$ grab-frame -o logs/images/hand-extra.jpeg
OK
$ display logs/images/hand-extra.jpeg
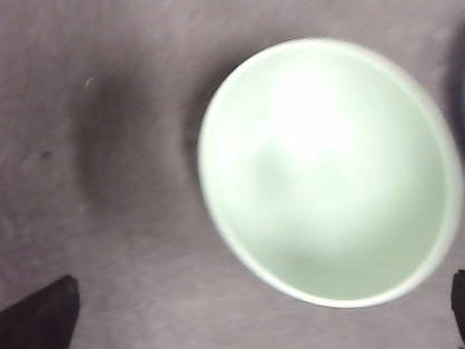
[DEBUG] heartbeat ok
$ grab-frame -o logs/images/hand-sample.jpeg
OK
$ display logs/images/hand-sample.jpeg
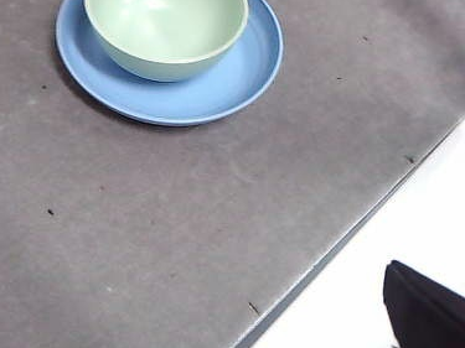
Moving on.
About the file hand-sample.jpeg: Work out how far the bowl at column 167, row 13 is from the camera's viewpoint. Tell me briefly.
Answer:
52.6 centimeters, roughly.
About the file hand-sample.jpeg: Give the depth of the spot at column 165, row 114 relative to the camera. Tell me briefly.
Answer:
Close to 46.4 centimeters.
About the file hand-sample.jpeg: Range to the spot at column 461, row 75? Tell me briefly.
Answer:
About 61.9 centimeters from the camera.
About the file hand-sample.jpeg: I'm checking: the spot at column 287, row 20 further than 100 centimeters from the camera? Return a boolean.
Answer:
false
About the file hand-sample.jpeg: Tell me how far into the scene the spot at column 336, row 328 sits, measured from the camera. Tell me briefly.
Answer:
Approximately 40.8 centimeters.
